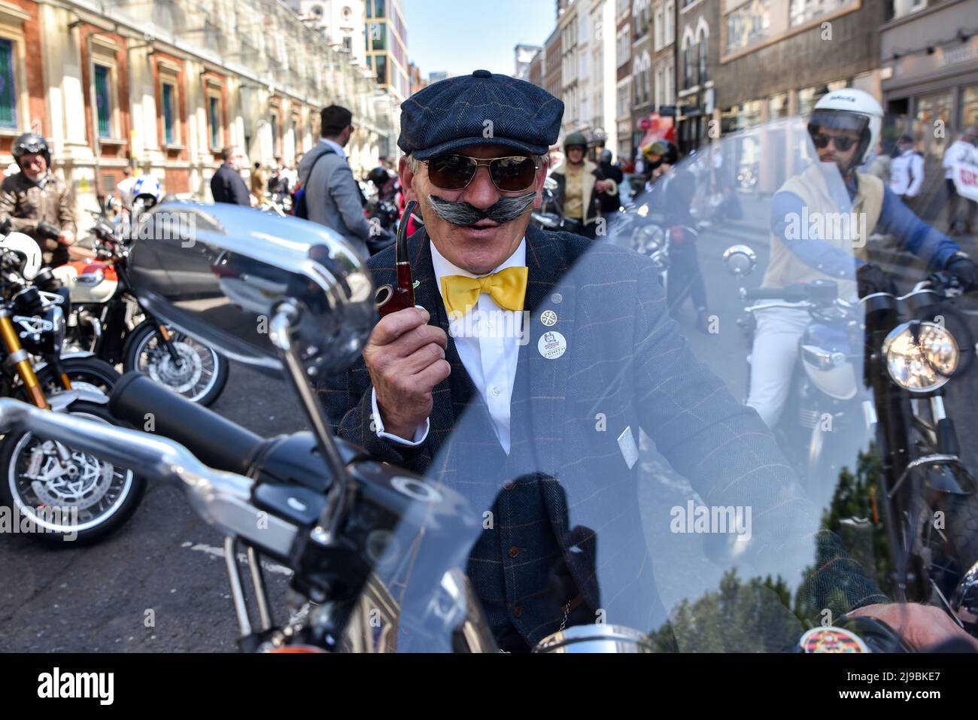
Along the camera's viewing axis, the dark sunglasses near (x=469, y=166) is 1.62 m out.
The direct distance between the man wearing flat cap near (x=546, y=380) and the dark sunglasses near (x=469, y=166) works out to 0.27 m.
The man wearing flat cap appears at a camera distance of 1.63 m.
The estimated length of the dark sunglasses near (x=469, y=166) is 0.13 m.
